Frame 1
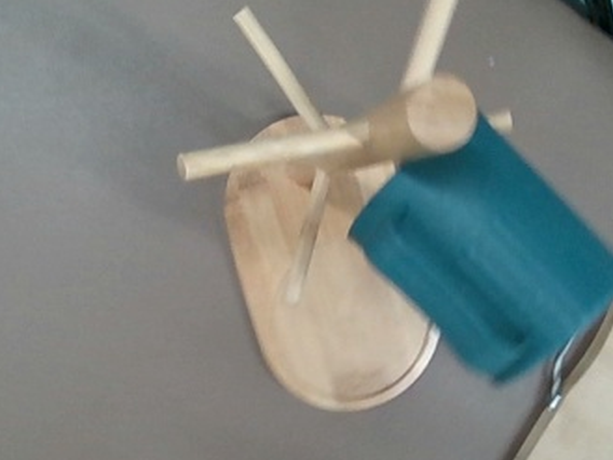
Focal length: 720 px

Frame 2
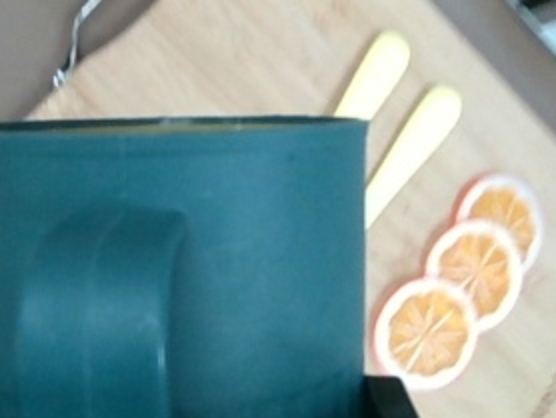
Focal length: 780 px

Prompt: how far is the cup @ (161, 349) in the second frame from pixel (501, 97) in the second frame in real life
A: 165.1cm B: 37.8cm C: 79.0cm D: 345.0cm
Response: B

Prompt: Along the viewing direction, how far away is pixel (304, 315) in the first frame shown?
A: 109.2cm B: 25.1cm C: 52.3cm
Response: C

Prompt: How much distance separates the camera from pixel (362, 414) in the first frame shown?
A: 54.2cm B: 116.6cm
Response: A

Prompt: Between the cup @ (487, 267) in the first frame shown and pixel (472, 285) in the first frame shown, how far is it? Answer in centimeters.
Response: 1.0cm

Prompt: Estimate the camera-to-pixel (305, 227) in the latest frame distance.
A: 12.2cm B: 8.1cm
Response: A

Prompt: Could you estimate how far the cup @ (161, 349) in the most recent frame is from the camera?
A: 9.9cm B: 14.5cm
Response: A

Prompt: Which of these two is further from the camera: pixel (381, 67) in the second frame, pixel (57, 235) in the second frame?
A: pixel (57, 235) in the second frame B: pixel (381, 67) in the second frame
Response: B

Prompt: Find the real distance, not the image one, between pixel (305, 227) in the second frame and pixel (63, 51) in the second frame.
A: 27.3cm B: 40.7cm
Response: A

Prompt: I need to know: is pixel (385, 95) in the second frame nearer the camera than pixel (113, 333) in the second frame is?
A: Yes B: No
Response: B

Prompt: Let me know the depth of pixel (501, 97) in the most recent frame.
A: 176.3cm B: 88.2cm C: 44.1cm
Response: C

